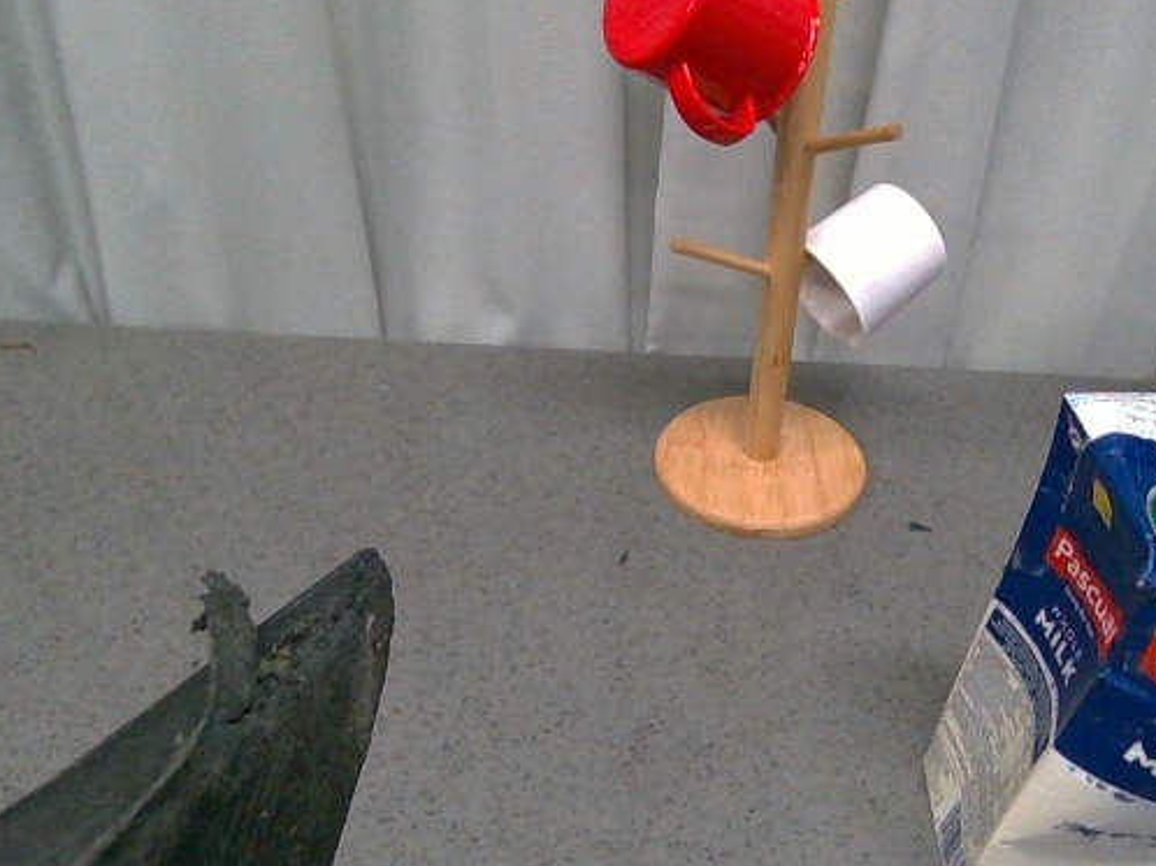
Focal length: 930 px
1. Before the grasp: does the cup @ [876, 251] fit within a 10 cm grip aperture?
1) Yes
2) No
1
2. Measure the cup @ [876, 251] to the red mug @ [716, 19], straight line.
1) 16.9 cm
2) 11.6 cm
1
3. I need the length of the cup @ [876, 251].
1) 14.2 cm
2) 22.6 cm
3) 8.9 cm
3
